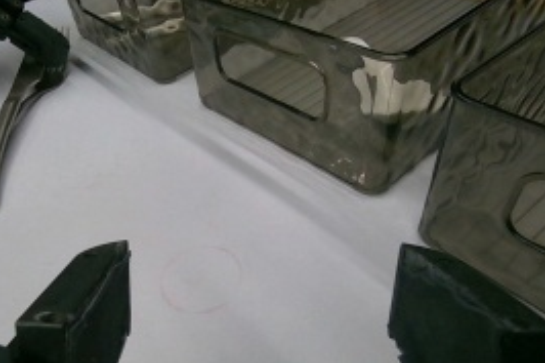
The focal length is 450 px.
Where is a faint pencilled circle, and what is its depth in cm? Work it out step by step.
Pixel: (203, 273)
Endpoints: (162, 279), (240, 279)
Size in pixels = 240 - 162 = 78 px
Physical size ≈ 3.8 cm
Depth = focal length · physical size / size in pixels = 450 · 3.8 / 78 = 21.9 cm
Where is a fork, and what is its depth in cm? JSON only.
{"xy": [37, 78], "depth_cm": 35.1}
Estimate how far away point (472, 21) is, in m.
0.194
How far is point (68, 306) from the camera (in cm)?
7.2
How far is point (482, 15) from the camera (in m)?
0.197
